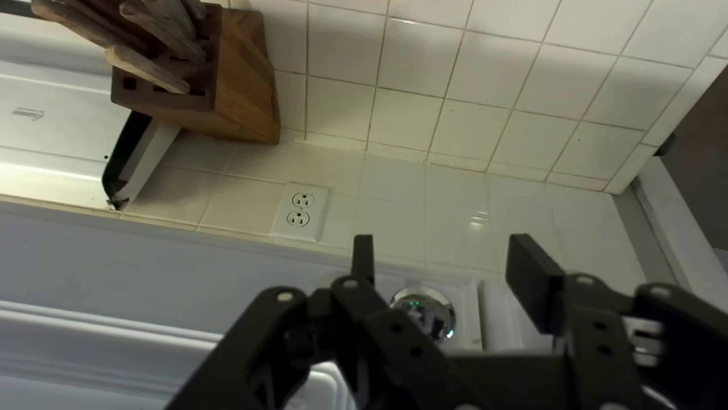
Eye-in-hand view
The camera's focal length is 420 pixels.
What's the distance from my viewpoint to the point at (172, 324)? It's 18.7 cm away.
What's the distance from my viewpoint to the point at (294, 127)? It's 75.7 cm away.
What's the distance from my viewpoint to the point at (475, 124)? It's 71.7 cm away.
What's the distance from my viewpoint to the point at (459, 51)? It's 62.3 cm away.
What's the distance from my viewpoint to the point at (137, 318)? It's 18.6 cm away.
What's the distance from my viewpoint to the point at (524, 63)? It's 62.8 cm away.
